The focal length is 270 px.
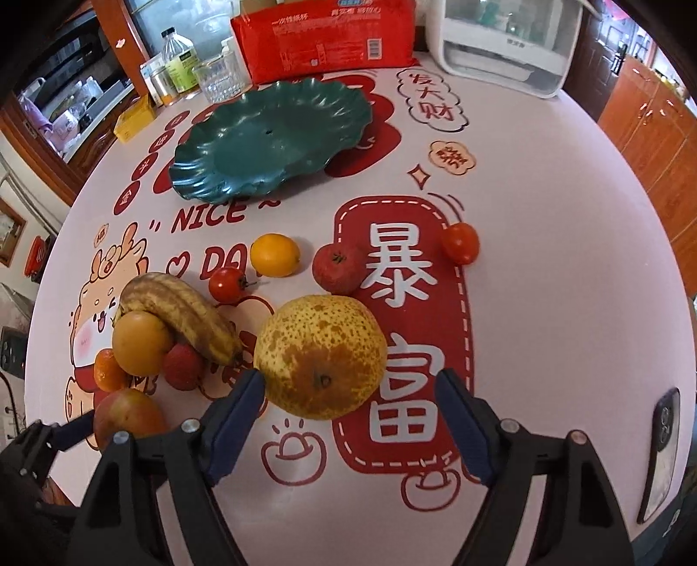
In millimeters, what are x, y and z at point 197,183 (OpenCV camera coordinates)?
(-163, -124, 230)

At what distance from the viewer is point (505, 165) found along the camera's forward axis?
0.732 ft

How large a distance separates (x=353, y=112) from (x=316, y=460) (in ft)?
1.056

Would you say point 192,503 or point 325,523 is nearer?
point 192,503

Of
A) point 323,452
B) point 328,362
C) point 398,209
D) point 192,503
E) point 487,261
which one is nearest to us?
point 192,503

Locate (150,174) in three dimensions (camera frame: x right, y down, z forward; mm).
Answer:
(-296, -186, 280)

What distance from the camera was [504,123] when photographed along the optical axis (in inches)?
9.97

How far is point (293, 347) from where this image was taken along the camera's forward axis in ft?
0.378

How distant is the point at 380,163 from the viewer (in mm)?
231

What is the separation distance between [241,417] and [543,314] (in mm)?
210

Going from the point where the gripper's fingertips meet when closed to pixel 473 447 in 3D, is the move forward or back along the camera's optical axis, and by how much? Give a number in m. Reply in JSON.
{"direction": "back", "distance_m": 0.059}

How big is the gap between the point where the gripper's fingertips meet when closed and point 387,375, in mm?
44

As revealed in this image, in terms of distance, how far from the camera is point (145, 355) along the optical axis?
0.481 ft

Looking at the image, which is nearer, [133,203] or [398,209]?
[398,209]

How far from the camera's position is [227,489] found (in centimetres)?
14.2

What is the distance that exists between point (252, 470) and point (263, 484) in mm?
13

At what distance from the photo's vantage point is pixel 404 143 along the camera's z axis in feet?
0.787

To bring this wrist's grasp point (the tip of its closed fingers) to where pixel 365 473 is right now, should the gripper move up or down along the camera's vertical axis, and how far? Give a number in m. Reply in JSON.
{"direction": "down", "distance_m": 0.074}

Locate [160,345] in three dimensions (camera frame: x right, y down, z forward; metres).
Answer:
(-0.137, 0.033, 0.155)

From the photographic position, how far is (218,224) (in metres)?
0.222

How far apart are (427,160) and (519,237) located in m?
0.115

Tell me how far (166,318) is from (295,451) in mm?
131

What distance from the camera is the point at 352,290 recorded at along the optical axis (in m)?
0.177

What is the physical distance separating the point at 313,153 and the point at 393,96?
17.4cm

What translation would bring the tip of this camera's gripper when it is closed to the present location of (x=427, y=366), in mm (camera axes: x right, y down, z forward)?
(50, 7, 35)

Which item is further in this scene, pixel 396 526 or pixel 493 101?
pixel 493 101

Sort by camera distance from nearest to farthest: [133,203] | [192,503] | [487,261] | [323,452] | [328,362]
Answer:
[192,503] → [328,362] → [323,452] → [487,261] → [133,203]
